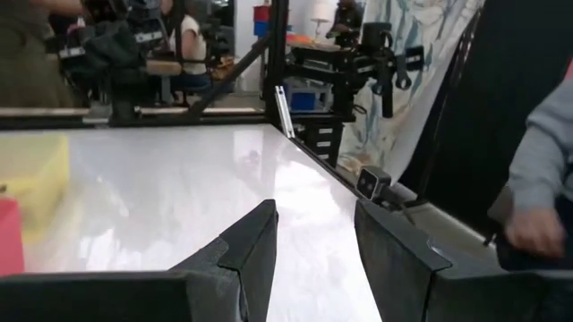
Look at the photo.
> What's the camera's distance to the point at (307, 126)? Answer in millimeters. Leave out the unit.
962
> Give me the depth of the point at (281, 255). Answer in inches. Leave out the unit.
13.2
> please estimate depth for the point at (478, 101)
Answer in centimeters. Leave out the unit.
191.2
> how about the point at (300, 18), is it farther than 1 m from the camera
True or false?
True.
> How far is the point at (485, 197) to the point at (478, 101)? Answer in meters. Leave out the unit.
0.648
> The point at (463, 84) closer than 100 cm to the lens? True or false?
False.
